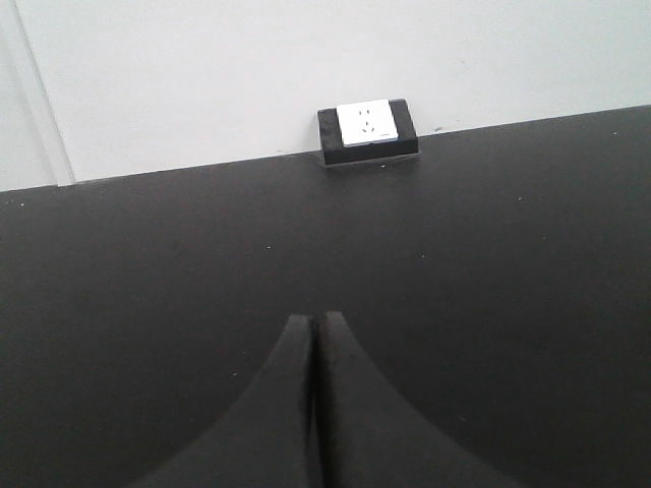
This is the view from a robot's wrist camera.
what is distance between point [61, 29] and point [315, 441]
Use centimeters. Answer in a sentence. Between point [61, 29] and point [315, 441], the distance is 81.0 centimetres.
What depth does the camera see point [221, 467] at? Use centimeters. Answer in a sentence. The scene depth at point [221, 467] is 6.0 centimetres.
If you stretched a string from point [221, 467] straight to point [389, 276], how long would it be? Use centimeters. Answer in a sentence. Point [221, 467] and point [389, 276] sit about 40.6 centimetres from each other.
